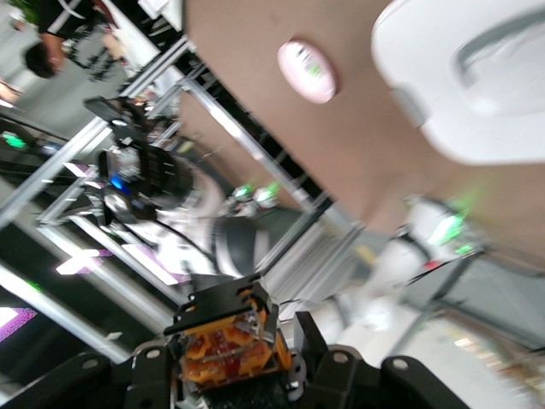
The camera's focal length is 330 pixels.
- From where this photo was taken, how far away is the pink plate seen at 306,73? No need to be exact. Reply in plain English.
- Estimated at 87 cm.
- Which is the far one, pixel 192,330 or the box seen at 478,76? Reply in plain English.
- The box seen at 478,76 is the more distant one.
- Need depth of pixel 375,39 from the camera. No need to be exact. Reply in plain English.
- Its depth is about 41 cm.
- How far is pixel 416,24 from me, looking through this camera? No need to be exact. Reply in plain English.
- The depth is 35 cm.
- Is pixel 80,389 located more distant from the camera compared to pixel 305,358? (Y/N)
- N
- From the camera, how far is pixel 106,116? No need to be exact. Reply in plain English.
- Somewhere near 43 cm.
